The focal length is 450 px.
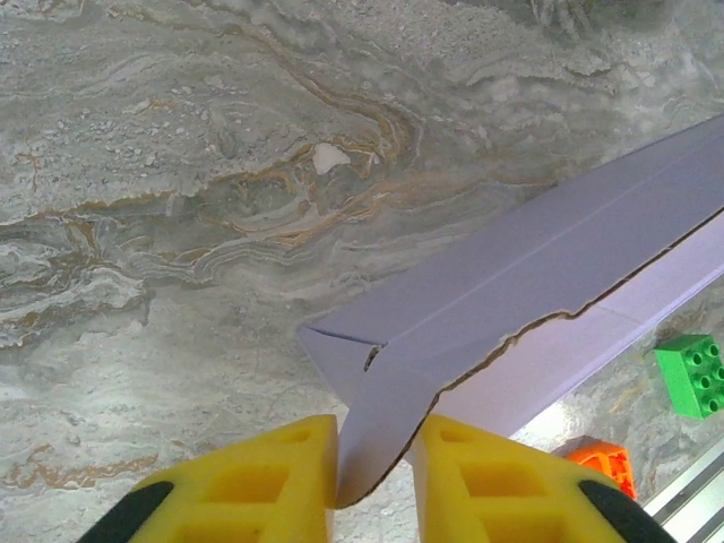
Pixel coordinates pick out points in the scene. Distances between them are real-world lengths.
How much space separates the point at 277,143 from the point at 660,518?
0.345m

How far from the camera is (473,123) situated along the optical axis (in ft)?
0.948

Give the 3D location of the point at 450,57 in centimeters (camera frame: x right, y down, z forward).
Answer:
(5.5, -14.1, 29.0)

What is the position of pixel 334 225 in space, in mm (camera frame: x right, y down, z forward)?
(-19, -27, 257)

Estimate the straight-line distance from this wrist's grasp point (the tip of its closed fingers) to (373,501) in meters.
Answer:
0.179

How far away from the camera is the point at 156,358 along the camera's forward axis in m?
0.226

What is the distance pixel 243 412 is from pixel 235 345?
3.5 centimetres

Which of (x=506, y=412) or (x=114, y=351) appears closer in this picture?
(x=506, y=412)

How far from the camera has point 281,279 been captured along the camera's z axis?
24.6cm

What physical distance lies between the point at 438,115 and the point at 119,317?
8.61 inches

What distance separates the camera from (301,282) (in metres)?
0.249

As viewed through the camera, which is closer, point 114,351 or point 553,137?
point 114,351

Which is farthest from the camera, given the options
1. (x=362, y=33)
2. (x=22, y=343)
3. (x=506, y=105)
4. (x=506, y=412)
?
(x=506, y=105)

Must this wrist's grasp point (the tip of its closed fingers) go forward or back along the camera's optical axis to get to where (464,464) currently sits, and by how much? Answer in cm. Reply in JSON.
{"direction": "back", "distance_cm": 2.4}

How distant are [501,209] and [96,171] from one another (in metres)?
0.235

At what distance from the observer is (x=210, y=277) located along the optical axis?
23.7 centimetres

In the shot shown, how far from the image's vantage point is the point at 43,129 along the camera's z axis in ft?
0.734

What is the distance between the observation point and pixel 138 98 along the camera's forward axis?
237 mm

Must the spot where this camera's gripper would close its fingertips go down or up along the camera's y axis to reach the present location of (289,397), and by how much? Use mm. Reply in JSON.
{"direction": "down", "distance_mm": 33}

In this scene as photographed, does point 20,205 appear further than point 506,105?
No

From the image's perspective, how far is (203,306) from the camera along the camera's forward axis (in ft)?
0.769

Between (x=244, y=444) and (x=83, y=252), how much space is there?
19.6 cm

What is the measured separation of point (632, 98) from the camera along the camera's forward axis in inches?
12.84

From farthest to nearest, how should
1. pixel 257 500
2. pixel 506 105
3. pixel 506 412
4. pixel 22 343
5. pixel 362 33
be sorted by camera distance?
pixel 506 105 → pixel 362 33 → pixel 22 343 → pixel 506 412 → pixel 257 500

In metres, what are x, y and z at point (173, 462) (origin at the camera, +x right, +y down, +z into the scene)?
(-0.098, 0.096, 0.223)

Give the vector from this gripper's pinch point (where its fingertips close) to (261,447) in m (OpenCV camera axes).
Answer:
(-0.019, -0.006, -0.019)

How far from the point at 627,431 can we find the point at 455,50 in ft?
0.912
